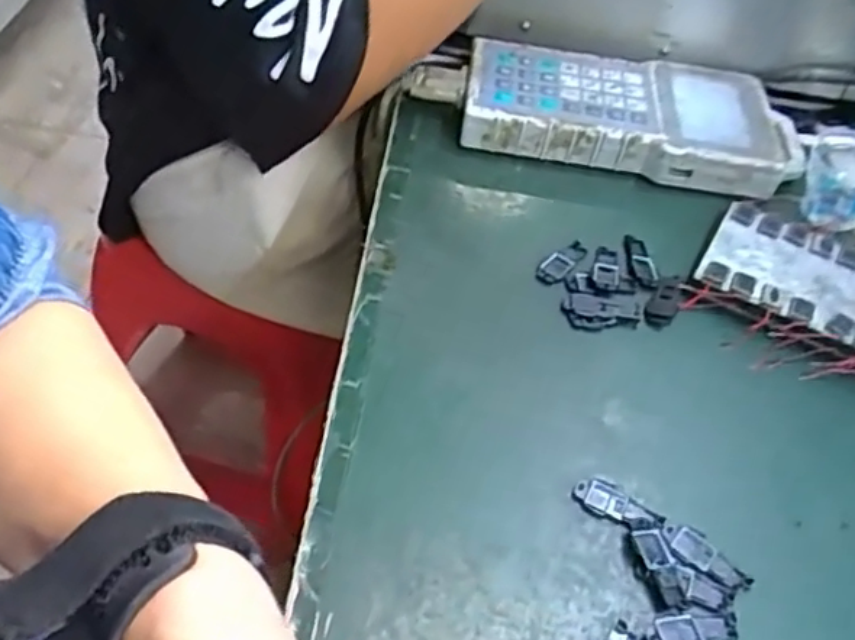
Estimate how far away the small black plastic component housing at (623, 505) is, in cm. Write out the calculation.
Edge pixels: (578, 482), (662, 524)
Real size ≈ 4.2 cm
Size in the image = √((662 - 578)² + (524 - 482)²) = 94 px
Focal length ≈ 820 px
Distance = focal length × real size / size in the image = 820 × 4.2 / 94 = 36.6 cm
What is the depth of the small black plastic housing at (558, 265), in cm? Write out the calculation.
Edge pixels: (580, 242), (541, 282)
Real size ≈ 3.2 cm
Size in the image = √((580 - 541)² + (282 - 242)²) = 56 px
Distance = focal length × real size / size in the image = 820 × 3.2 / 56 = 46.9 cm
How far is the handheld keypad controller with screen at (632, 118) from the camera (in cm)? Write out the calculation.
Edge pixels: (464, 94), (802, 147)
Real size ≈ 22.8 cm
Size in the image = √((802 - 464)² + (147 - 94)²) = 342 px
Distance = focal length × real size / size in the image = 820 × 22.8 / 342 = 54.7 cm
